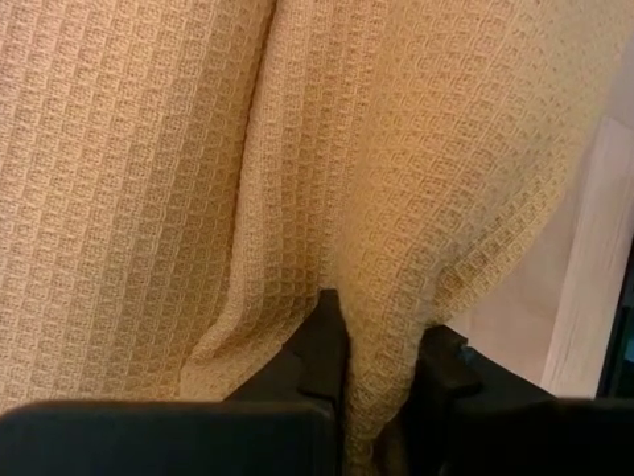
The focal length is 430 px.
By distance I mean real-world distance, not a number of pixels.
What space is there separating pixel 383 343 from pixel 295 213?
1.45 inches

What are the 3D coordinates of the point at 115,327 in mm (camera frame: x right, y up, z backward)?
(-43, -19, -91)

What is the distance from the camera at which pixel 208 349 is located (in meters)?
0.099

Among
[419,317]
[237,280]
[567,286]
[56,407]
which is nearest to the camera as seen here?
[56,407]

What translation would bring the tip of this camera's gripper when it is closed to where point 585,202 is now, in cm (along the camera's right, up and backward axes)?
(9.6, 3.4, -5.9)

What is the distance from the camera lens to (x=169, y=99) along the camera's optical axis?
3.42 inches

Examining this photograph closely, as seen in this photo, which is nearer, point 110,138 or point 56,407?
point 56,407

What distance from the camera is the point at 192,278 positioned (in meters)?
0.098

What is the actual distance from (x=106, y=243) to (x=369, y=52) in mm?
68

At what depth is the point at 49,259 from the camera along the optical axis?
8.4 centimetres

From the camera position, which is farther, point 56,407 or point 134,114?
point 134,114

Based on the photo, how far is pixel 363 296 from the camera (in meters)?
0.079

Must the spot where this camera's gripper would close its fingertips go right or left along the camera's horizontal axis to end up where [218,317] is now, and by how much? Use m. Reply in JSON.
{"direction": "left", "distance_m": 0.034}

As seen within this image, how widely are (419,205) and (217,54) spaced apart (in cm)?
5.3

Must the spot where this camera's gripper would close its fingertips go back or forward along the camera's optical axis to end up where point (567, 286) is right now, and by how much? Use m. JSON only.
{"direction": "forward", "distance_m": 0.061}

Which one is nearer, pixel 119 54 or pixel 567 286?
pixel 119 54

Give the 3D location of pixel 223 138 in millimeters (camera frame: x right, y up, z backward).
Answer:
(-21, 22, -95)

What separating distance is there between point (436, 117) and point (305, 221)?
37mm

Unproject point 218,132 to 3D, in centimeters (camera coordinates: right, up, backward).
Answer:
(-2.2, 2.3, -9.4)

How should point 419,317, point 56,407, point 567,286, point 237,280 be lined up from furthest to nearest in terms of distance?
point 567,286, point 237,280, point 419,317, point 56,407

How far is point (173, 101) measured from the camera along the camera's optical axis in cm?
8.7

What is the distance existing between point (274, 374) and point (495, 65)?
66 mm

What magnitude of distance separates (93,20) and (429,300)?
0.083 metres

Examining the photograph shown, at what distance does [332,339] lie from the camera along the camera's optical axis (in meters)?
0.077

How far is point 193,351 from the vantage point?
10.1 cm

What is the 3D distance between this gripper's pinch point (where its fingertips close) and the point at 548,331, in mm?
102

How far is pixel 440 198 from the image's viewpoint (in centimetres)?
7.7
